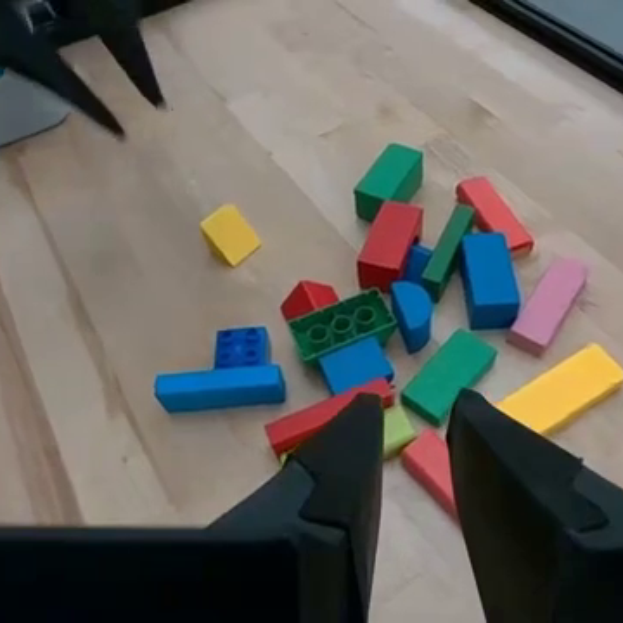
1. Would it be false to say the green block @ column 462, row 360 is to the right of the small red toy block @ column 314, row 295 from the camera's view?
no
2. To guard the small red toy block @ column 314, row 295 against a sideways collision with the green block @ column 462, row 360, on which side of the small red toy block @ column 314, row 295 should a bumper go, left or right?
right
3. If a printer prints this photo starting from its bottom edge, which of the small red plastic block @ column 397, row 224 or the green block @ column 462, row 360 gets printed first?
the green block
